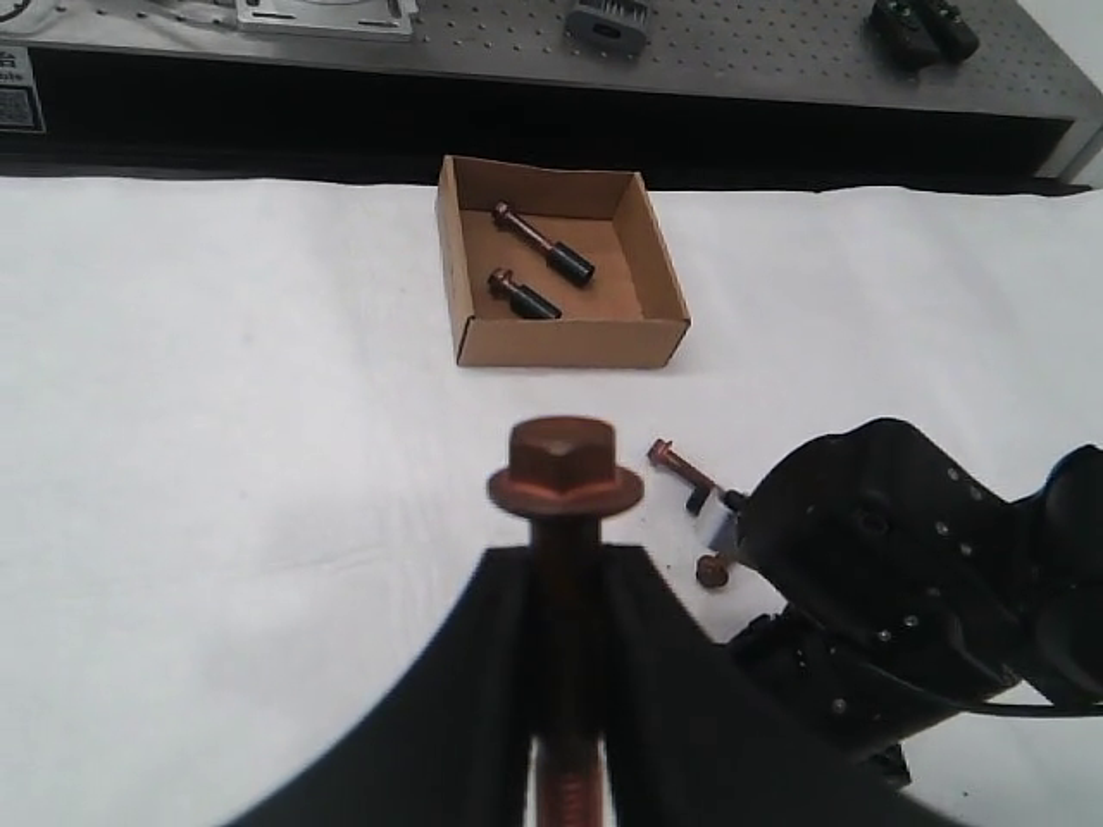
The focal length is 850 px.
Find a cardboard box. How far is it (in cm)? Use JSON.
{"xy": [633, 283], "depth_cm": 63.8}
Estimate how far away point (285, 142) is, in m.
0.66
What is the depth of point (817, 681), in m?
0.32
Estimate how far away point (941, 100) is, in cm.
82.1
